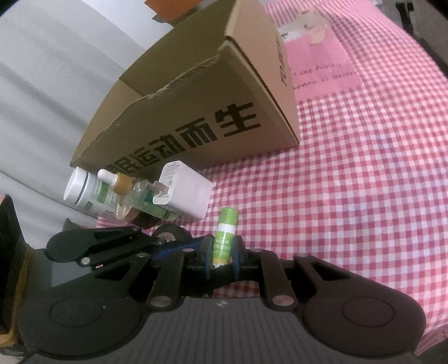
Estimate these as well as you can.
- Work out how far the spot at pixel (91, 193) is from the camera's viewpoint. Roughly is fine.
- around 24 centimeters
- the depth at the green lip balm tube near (224, 236)? Roughly is fine.
- around 14 centimeters
- Tell me the distance from the camera to the spot at pixel (91, 42). Roughly is fine.
- around 98 centimeters
- How far off is the spot at pixel (151, 126) from the green lip balm tube near (224, 236)? Roughly is fine.
- around 11 centimeters
- please estimate depth for the spot at pixel (151, 126)
Roughly is fine.
- around 16 centimeters
- How far from the spot at pixel (91, 193) is the spot at pixel (329, 86)? Roughly is fine.
- around 31 centimeters
